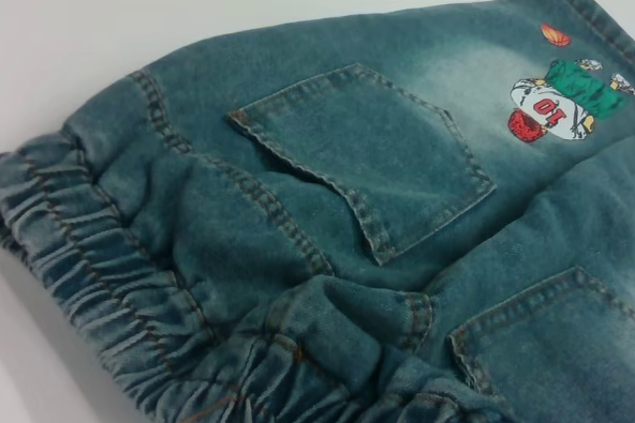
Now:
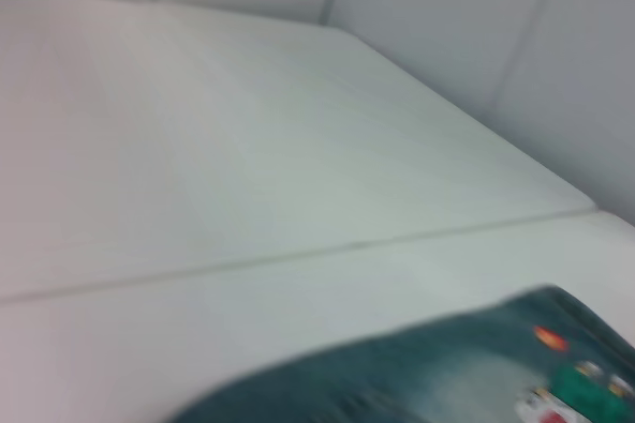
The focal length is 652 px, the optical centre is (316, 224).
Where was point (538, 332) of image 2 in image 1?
[543, 28]
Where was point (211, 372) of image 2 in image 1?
[192, 35]
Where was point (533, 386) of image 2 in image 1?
[530, 75]
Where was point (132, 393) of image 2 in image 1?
[107, 47]
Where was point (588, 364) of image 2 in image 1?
[589, 60]
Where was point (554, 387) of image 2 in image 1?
[551, 77]
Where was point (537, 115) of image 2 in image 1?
out of view
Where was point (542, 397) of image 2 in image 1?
[537, 86]
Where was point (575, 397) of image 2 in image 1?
[572, 88]
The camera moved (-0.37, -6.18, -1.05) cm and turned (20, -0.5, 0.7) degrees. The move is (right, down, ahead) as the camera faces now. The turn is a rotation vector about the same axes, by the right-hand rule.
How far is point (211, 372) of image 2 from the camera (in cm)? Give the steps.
In image 1: (192, 35)
Lens distortion: small
Corrected for the turn = (192, 35) rotated by (-20, 0.5, -0.7) degrees = (202, 269)
Disparity in y = 269 - 372 = -103 px
Pixels from centre = 269 - 224 = 45 px
Depth = (focal length * move down - pixels from centre * move ahead) / disparity = (652 * (-6.18) - 45 * (-1.05)) / (-103) = (-4029.36 - (-47.25)) / (-103) = -3982.11 / (-103) = 38.7 cm
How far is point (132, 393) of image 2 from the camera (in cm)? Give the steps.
In image 1: (107, 47)
Lens distortion: small
Corrected for the turn = (107, 47) rotated by (-20, 0.5, -0.7) degrees = (119, 281)
Disparity in y = 281 - 393 = -112 px
Pixels from centre = 281 - 224 = 57 px
Depth = (focal length * move down - pixels from centre * move ahead) / disparity = (652 * (-6.18) - 57 * (-1.05)) / (-112) = (-4029.36 - (-59.85)) / (-112) = -3969.51 / (-112) = 35.4 cm
